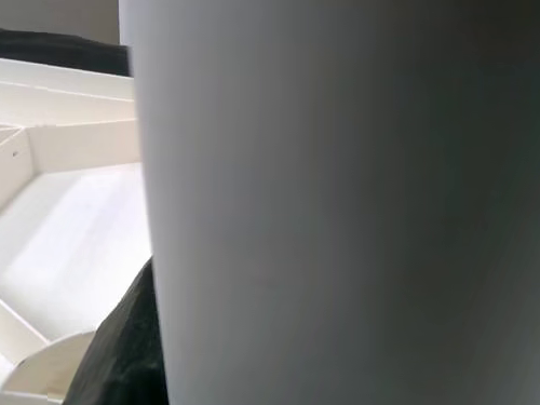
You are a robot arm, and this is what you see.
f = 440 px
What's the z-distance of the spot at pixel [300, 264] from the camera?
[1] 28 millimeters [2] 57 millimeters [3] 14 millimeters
2
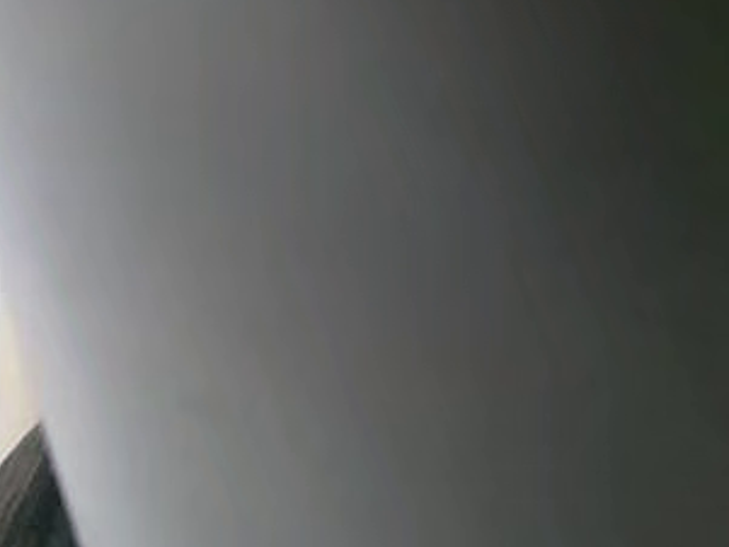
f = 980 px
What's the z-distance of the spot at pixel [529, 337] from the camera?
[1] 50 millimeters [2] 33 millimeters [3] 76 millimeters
1
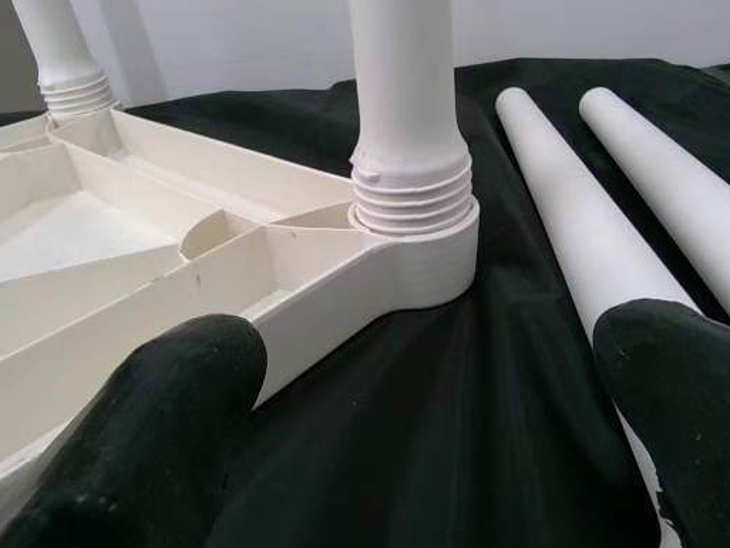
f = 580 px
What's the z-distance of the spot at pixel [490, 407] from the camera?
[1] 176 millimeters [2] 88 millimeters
1
